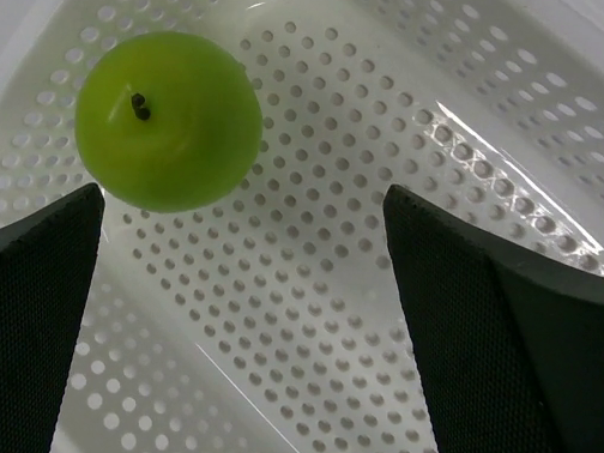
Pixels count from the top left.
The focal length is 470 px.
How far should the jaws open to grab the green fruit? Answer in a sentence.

It measures about 8.1 cm.

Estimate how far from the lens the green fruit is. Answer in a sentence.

I'd say 18.6 cm.

